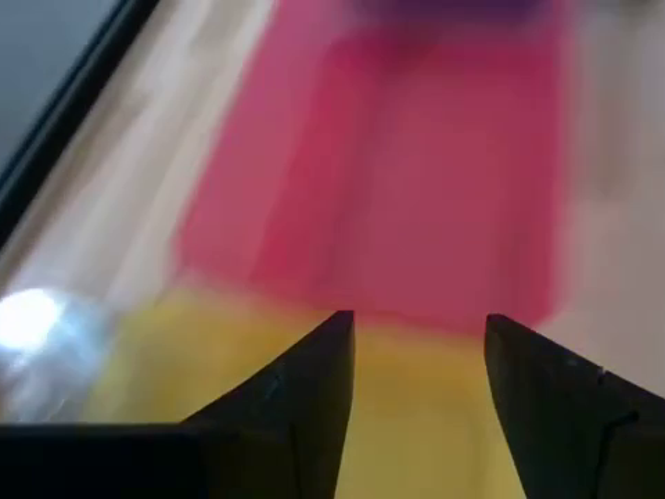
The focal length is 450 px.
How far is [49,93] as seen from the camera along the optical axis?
15.35 inches

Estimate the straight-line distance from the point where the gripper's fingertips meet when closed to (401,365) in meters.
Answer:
0.148

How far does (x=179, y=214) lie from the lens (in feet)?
1.060

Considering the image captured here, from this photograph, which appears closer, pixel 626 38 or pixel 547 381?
pixel 547 381

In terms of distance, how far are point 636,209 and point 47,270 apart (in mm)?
387

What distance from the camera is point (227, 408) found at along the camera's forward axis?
0.213ft

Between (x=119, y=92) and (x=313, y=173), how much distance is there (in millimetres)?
193

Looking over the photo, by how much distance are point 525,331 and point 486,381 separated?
6.30 inches

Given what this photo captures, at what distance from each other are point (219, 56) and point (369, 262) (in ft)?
0.757

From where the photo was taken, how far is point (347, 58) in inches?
13.99

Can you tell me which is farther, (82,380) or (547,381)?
(82,380)

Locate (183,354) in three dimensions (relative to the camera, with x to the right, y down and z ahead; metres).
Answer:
(-0.088, 0.062, 0.277)

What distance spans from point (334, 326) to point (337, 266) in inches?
7.23

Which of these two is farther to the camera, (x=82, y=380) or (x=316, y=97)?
(x=316, y=97)

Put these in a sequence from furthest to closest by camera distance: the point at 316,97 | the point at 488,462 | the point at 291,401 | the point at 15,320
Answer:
the point at 316,97 → the point at 15,320 → the point at 488,462 → the point at 291,401

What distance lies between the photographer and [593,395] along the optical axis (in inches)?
2.45

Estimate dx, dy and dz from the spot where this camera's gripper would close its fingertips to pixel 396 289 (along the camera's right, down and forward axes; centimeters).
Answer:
(1.7, 0.4, 16.0)

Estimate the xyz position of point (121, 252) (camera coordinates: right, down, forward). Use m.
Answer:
(-0.142, 0.002, 0.319)

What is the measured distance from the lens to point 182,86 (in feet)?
1.238

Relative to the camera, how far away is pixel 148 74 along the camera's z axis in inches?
15.40

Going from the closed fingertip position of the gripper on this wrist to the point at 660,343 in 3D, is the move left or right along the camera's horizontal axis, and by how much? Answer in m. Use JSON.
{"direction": "right", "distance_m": 0.154}

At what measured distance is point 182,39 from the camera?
402 mm

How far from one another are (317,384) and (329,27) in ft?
1.195

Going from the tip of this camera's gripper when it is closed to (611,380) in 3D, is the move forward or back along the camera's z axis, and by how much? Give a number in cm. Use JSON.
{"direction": "back", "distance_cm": 4.0}

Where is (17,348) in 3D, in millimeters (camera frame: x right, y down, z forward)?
(-170, 54, 261)

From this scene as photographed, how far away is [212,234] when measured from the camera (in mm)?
310

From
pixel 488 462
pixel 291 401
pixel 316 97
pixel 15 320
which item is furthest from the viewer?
pixel 316 97
